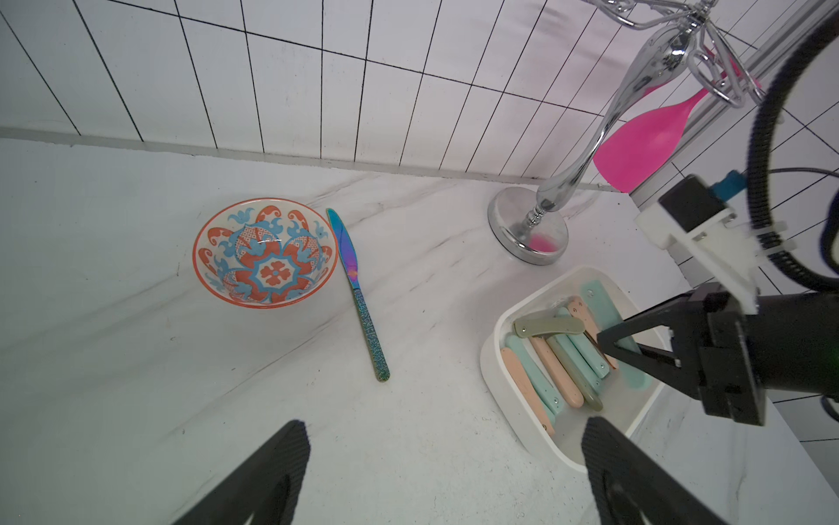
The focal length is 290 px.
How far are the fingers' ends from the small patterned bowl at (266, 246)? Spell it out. three hundred six millimetres
